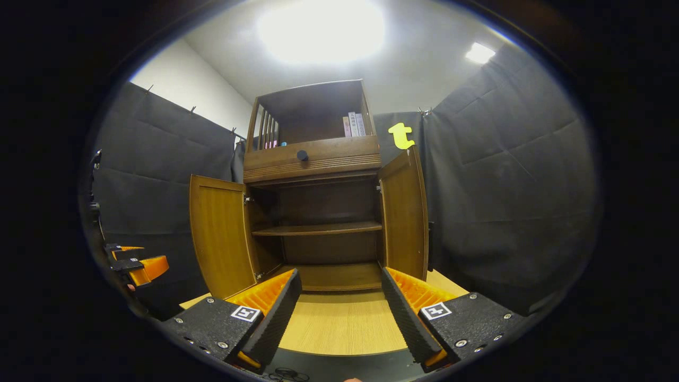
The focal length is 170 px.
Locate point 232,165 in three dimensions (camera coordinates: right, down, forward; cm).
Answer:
(-100.2, -30.7, 133.9)

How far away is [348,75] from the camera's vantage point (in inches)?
66.35

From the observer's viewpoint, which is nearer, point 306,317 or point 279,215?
point 306,317

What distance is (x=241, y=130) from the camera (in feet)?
5.45

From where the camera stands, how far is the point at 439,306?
0.201 ft

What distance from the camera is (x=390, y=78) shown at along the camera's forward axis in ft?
4.76

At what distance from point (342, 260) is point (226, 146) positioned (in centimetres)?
146.5

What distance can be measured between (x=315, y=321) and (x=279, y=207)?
0.72 m

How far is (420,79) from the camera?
1.34 m

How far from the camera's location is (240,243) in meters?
0.56

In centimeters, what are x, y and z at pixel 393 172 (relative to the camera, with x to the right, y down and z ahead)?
(15.7, -7.6, 47.9)

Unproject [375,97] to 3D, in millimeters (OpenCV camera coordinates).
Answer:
(367, -1141, 1480)

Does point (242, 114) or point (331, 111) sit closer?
point (331, 111)

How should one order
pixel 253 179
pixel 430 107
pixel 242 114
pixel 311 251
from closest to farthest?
pixel 253 179 < pixel 311 251 < pixel 430 107 < pixel 242 114

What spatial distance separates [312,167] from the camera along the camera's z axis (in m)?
0.62

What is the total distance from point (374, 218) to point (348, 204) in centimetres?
16.7

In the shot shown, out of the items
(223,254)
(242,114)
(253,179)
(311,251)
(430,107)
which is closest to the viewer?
(223,254)

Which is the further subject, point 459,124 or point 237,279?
point 459,124

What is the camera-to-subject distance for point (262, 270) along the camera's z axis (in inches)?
26.83

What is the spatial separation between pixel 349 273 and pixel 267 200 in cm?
60.0

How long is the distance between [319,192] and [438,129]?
3.506 feet

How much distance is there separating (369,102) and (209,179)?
77.3 centimetres

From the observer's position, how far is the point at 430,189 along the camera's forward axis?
1.23 m
